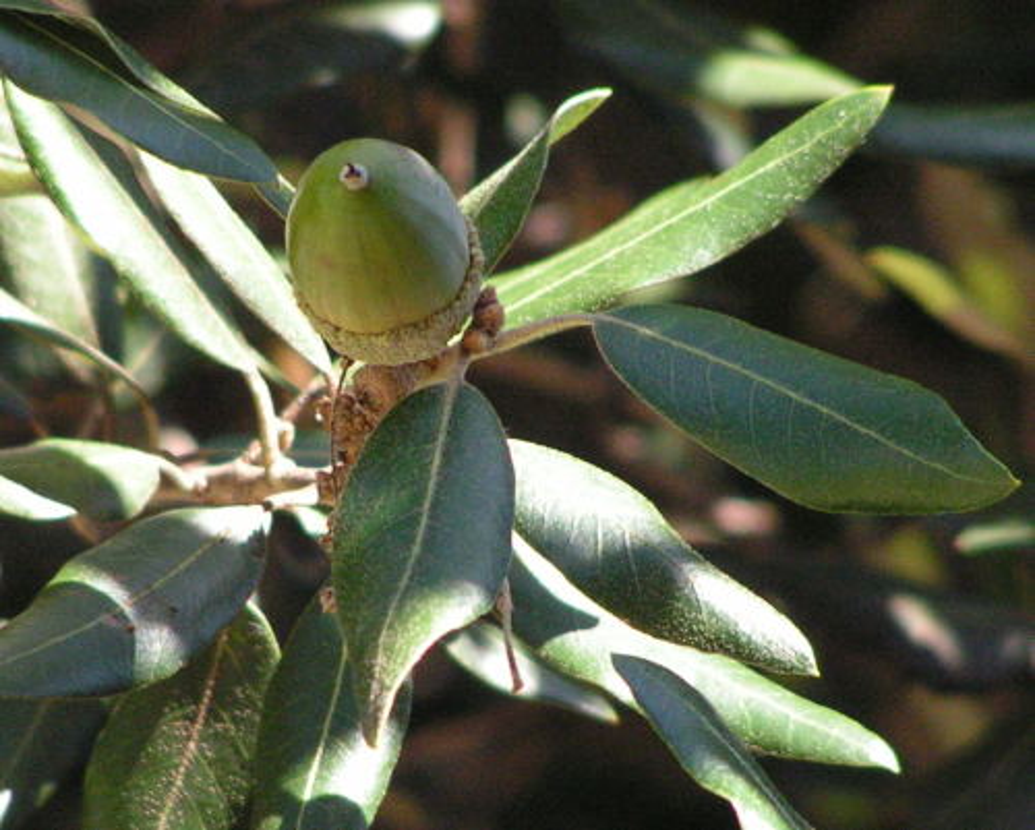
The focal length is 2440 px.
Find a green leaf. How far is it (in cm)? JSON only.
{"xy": [802, 415], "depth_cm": 20.7}
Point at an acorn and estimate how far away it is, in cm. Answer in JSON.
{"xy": [381, 253], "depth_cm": 20.0}
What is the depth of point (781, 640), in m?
0.209
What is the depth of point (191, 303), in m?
0.241
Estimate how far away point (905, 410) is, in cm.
20.5
